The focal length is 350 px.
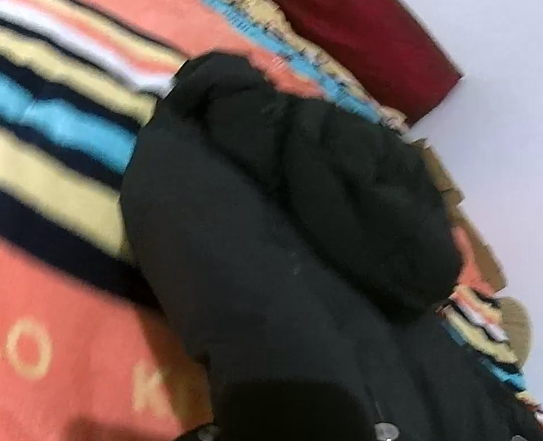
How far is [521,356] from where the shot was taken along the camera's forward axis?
0.791 meters

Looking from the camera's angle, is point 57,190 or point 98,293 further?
point 57,190

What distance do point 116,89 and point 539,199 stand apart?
1.356 meters

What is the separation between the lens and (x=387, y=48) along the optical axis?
5.191 feet

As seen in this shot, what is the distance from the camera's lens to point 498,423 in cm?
26.4

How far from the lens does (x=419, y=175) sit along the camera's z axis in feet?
1.245

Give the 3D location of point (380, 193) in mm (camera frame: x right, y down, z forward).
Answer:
(99, -26, 308)

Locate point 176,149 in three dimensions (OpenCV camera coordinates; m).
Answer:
(-0.080, -0.062, 0.283)

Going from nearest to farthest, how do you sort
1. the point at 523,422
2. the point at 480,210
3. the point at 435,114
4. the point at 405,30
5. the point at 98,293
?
1. the point at 98,293
2. the point at 523,422
3. the point at 480,210
4. the point at 405,30
5. the point at 435,114

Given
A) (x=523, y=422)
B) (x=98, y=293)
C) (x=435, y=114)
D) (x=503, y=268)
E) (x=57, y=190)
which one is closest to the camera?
(x=98, y=293)

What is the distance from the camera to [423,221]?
0.986 ft

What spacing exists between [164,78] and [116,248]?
0.303 meters

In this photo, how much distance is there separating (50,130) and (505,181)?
1499 millimetres

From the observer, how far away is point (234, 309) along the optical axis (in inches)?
6.85

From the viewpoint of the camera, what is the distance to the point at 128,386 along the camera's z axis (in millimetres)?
159

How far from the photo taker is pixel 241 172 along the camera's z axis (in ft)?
1.096

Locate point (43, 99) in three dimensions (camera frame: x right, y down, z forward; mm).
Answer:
(-220, -126, 267)

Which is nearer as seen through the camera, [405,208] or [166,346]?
[166,346]

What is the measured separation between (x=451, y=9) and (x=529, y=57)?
0.504 m

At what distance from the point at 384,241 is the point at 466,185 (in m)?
1.327

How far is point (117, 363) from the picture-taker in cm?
16.3

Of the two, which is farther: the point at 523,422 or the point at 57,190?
the point at 523,422

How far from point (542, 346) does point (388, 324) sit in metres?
0.882
